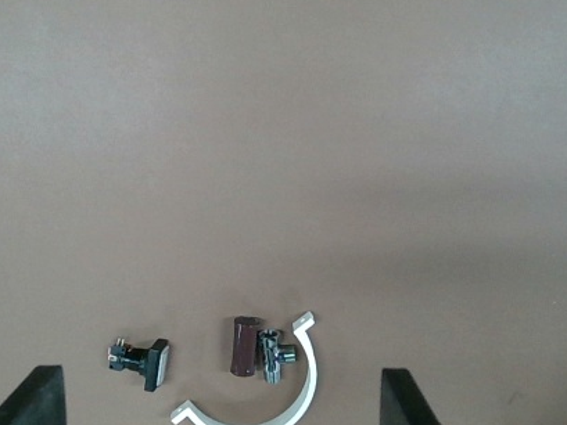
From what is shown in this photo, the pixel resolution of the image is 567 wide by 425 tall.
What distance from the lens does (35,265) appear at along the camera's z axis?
589 mm

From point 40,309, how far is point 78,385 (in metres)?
0.099

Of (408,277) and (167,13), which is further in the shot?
(408,277)

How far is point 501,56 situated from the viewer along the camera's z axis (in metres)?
0.602

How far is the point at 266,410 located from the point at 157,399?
129 mm

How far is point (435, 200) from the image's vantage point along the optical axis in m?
0.619

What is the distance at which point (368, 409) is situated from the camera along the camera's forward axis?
64.8cm

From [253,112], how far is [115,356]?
12.27 inches

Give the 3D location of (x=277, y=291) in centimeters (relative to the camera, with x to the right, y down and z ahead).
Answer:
(-0.7, 9.0, 61.8)

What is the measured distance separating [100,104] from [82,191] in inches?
3.86

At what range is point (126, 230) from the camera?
23.32 inches

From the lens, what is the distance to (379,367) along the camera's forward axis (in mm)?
642

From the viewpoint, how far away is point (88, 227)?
588mm

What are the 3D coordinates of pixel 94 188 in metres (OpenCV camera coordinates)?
(-0.208, -0.026, 0.582)

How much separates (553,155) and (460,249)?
0.493 ft

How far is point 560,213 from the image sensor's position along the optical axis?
2.082 feet

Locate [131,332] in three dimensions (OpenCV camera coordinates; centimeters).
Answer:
(-17.5, 13.8, 61.0)

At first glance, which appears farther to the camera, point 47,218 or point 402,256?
point 402,256

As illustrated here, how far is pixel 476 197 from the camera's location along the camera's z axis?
62.3 cm

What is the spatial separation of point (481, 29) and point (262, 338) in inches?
16.57

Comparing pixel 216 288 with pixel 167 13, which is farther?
pixel 216 288
